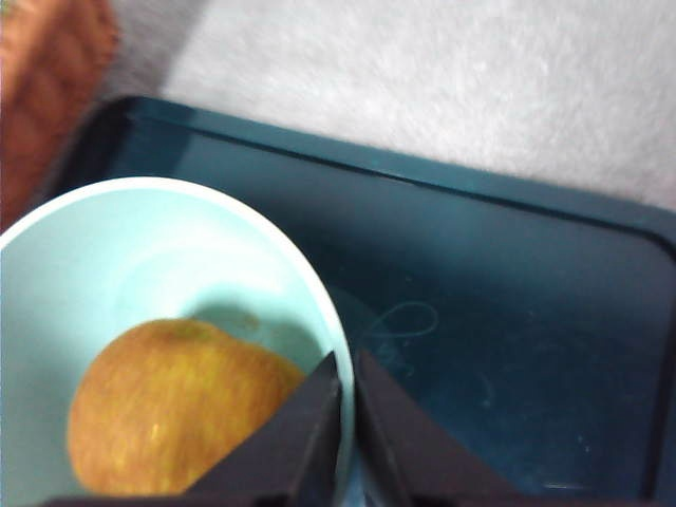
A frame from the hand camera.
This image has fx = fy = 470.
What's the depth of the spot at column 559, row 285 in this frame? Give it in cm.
17.2 centimetres
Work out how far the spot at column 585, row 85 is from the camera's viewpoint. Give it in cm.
19.3 centimetres
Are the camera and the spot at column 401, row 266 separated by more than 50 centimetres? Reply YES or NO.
NO
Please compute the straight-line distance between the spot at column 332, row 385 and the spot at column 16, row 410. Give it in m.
0.099 metres
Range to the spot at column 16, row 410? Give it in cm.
13.6 centimetres
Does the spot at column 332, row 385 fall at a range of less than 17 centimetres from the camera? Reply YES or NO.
YES
